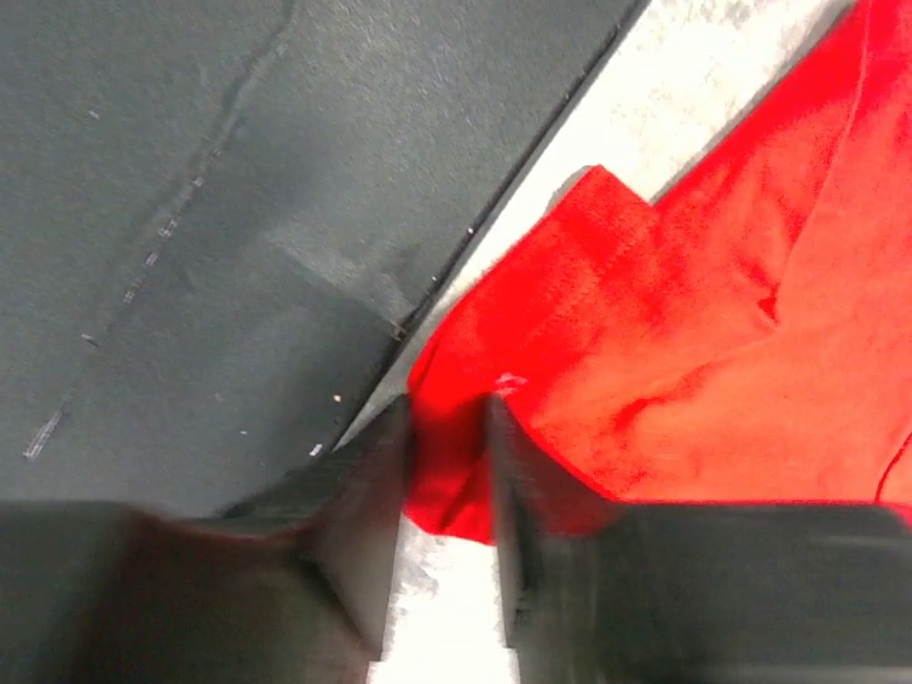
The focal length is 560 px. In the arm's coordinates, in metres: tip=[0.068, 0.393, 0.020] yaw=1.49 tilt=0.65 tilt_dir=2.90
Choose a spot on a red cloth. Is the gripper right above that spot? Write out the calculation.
Red cloth: at (704, 345)
Spot straight below the gripper: (446, 406)
Gap right in the image ≈ 0.075 m
Gap up in the image ≈ 0.013 m
Image right, in the arm's axes = (cos(yaw), sin(yaw)) = (cos(1.49), sin(1.49)) = (0.081, 0.997)
Image up, in the arm's axes = (-sin(yaw), cos(yaw)) = (-0.997, 0.081)
Move = gap right · image right + gap up · image up = 0.075 · (0.081, 0.997) + 0.013 · (-0.997, 0.081) = (-0.007, 0.076) m
Goal = tip + move = (0.068, 0.393) + (-0.007, 0.076) = (0.061, 0.469) m
Length of the move = √((-0.007)² + 0.076²) = 0.076 m
Lined up (within 0.02 m)? 0.076 ≥ 0.02, so no
